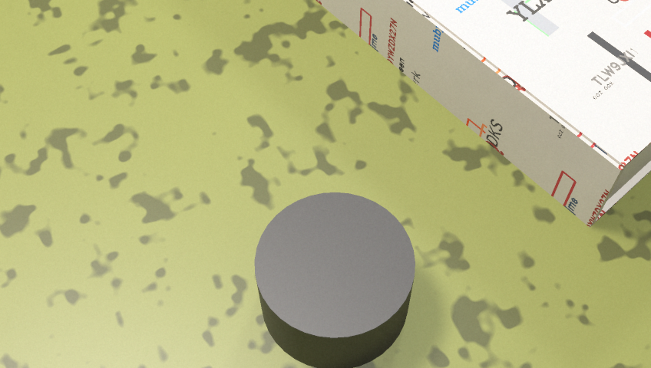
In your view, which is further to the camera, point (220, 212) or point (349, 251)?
point (220, 212)

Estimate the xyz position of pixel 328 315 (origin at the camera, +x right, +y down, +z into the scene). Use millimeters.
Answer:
(1, 30, 199)

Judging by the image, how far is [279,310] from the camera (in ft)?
0.655

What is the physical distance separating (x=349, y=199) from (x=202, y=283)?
0.047 meters

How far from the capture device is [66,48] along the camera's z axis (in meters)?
0.270

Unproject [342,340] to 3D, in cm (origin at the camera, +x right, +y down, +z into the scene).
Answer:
(0.4, 3.6, 19.8)

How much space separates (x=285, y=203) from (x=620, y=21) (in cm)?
10.4

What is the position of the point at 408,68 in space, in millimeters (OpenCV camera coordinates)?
(25, -35, 260)

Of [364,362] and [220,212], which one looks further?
[220,212]

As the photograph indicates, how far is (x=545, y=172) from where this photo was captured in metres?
0.236

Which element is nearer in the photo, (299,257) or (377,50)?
(299,257)

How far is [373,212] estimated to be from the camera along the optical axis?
21.3cm

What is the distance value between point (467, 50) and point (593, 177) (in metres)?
0.047

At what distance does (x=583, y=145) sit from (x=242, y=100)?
0.101 metres

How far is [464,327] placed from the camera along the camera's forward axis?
8.71 inches

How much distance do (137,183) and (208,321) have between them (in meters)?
0.048

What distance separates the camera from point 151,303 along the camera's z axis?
22.5 cm

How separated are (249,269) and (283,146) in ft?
0.132

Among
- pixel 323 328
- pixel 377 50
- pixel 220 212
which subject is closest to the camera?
pixel 323 328

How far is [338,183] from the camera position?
0.244 metres

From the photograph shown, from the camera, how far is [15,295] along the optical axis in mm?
227

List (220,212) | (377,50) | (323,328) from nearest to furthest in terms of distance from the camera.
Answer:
(323,328) → (220,212) → (377,50)

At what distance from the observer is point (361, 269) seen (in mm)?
205
